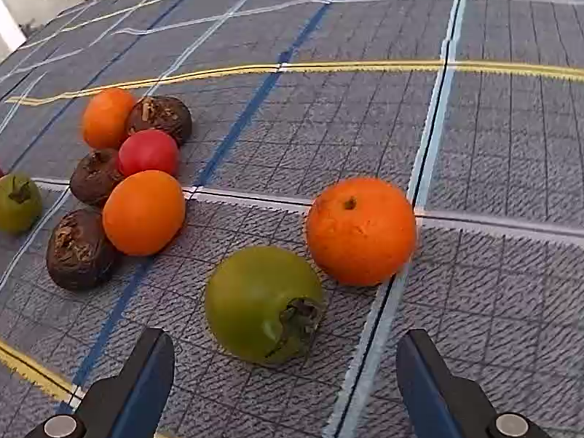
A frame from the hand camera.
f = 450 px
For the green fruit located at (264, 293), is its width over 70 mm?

no

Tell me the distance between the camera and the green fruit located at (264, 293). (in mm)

Roughly 126 mm.

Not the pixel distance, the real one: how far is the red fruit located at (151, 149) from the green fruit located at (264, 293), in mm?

roughly 119 mm

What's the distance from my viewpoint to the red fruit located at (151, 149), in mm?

Maybe 212 mm.

